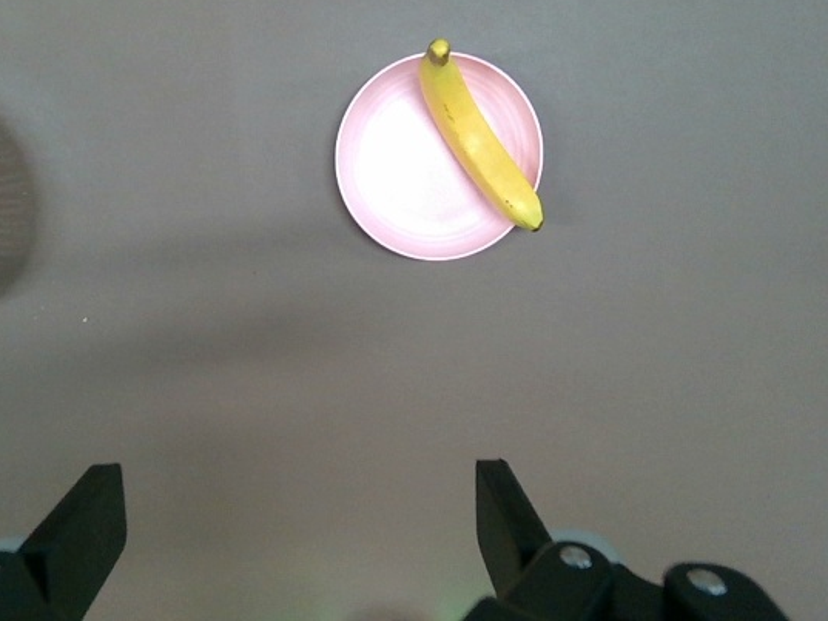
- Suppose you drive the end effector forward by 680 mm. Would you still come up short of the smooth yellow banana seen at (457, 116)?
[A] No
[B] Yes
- A
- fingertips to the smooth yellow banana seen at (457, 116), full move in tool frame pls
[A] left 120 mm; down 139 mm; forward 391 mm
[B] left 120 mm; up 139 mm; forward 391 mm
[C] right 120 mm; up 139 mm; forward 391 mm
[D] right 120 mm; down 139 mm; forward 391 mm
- C
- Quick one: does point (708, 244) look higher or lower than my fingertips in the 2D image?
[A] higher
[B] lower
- A
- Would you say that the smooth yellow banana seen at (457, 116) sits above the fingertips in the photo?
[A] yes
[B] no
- A
